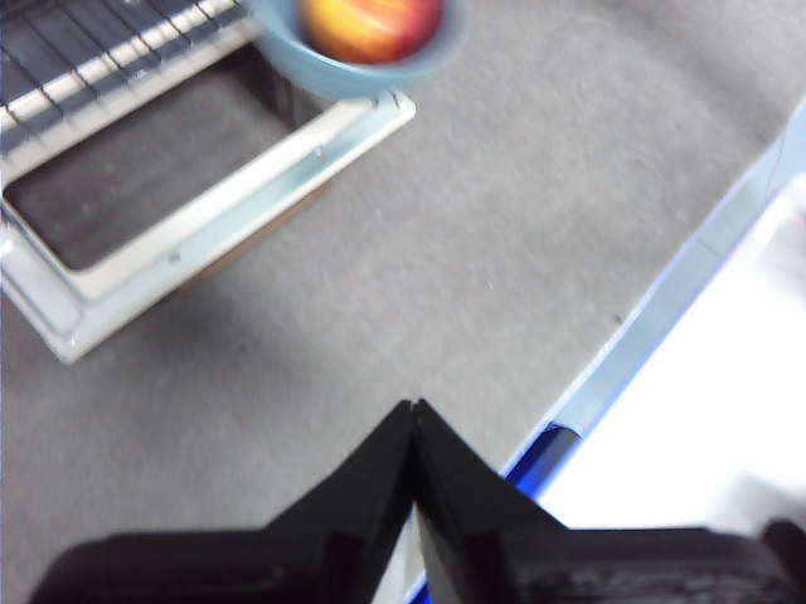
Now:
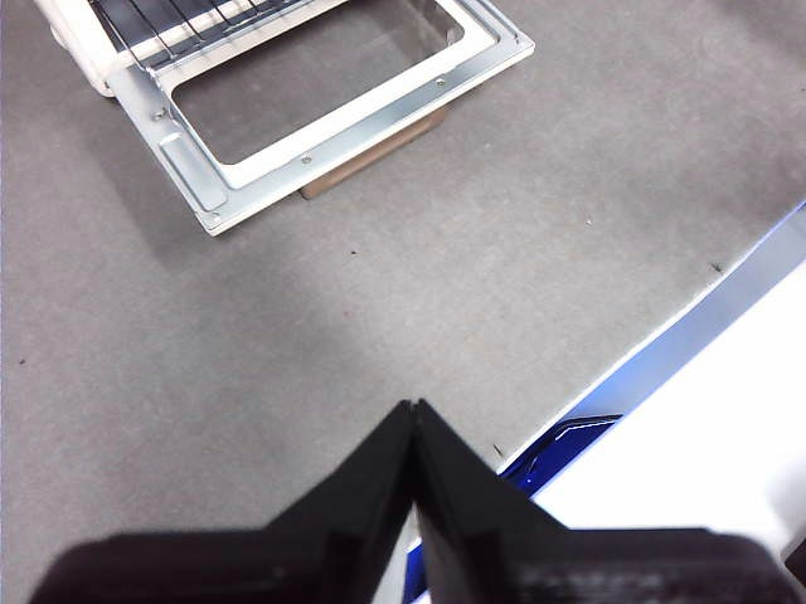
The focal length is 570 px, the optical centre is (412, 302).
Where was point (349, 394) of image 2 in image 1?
[253, 518]
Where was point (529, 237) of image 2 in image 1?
[432, 308]
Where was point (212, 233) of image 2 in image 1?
[67, 362]
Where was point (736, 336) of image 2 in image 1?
[644, 389]
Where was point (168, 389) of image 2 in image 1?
[36, 546]
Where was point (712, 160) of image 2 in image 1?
[601, 207]
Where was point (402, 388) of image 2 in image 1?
hidden
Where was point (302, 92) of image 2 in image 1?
[166, 169]
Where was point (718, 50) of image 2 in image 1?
[595, 92]
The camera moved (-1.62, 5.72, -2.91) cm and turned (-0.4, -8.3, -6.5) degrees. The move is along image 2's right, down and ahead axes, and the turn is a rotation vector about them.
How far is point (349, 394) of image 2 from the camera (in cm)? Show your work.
Match in image 1: (253, 518)
Lens distortion: small
With the camera's turn undone = (253, 518) rotated by (0.4, 8.3, 6.5) degrees = (317, 493)
Disparity in y = 493 − 394 = 99 px
Pixels from centre = 493 − 302 = 191 px
Depth = (focal length × move down − pixels from centre × move ahead) ÷ disparity = (570 × 5.72 − 191 × (-2.91)) ÷ 99 = (3260.4 − (-555.81)) ÷ 99 = 3816.21 ÷ 99 = 38.5 cm
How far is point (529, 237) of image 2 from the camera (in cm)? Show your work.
Match in image 1: (432, 308)
Lens distortion: small
With the camera's turn undone = (432, 308) rotated by (0.4, 8.3, 6.5) degrees = (515, 311)
Disparity in y = 311 − 237 = 74 px
Pixels from centre = 311 − 302 = 9 px
Depth = (focal length × move down − pixels from centre × move ahead) ÷ disparity = (570 × 5.72 − 9 × (-2.91)) ÷ 74 = (3260.4 − (-26.19)) ÷ 74 = 3286.59 ÷ 74 = 44.4 cm
